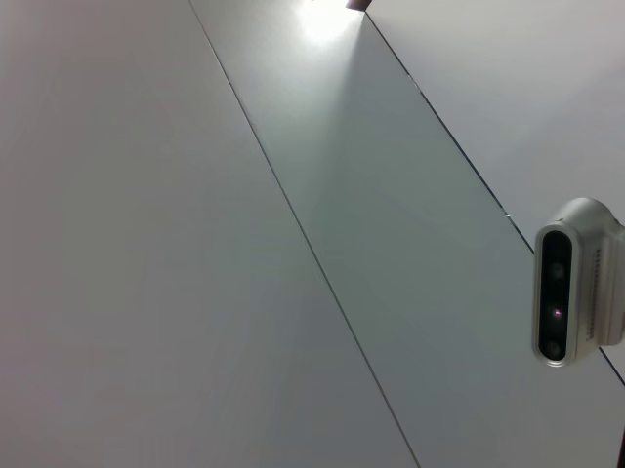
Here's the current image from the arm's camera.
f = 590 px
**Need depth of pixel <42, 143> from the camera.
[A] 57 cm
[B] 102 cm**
[A]

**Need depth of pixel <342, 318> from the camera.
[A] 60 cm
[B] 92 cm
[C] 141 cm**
[A]

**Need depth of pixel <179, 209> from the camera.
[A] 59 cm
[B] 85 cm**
[A]

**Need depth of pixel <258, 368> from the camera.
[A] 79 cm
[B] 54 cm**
[B]

